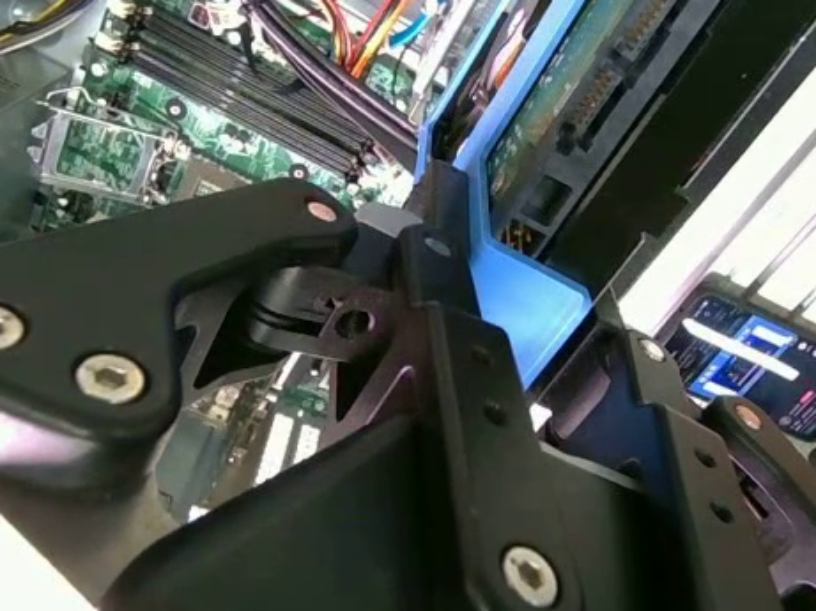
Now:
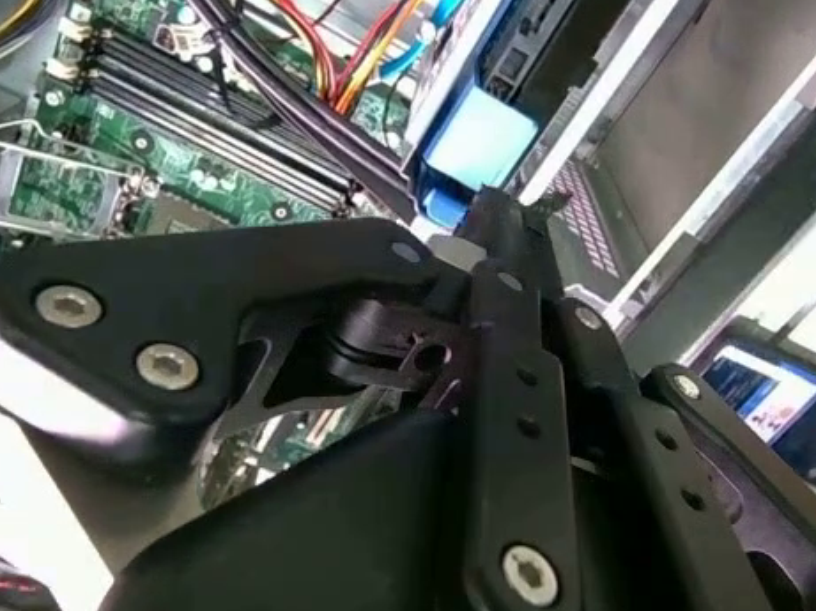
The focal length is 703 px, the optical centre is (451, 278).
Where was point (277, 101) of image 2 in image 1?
[300, 67]
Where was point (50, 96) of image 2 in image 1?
[95, 67]
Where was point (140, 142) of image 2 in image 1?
[174, 109]
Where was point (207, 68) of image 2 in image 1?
[236, 41]
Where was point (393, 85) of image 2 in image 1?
[399, 58]
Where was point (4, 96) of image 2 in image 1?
[53, 68]
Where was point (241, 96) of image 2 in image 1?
[265, 67]
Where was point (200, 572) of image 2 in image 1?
on the gripper
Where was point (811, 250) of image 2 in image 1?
[777, 211]
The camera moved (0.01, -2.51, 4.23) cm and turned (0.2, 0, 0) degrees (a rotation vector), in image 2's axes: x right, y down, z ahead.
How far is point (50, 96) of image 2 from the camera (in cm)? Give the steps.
In image 1: (95, 67)
Lens distortion: small
Without the rotation = (95, 67) rotated by (-0.2, 0, 0) degrees = (95, 70)
Shift in x = 95 − 50 = 45 px
Pixels from centre = 95 − 451 = -356 px
Depth = (focal length × move right − pixels from centre × move ahead) / shift = (703 × 0.01 − (-356) × 4.23) / 45 = (7.03 − (-1505.88)) / 45 = 1512.91 / 45 = 33.6 cm
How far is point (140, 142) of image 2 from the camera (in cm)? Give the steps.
In image 1: (174, 109)
Lens distortion: small
Without the rotation = (174, 109) rotated by (-0.2, 0, 0) degrees = (174, 112)
Shift in x = 174 − 140 = 34 px
Pixels from centre = 174 − 451 = -277 px
Depth = (focal length × move right − pixels from centre × move ahead) / shift = (703 × 0.01 − (-277) × 4.23) / 34 = (7.03 − (-1171.71)) / 34 = 1178.74 / 34 = 34.7 cm
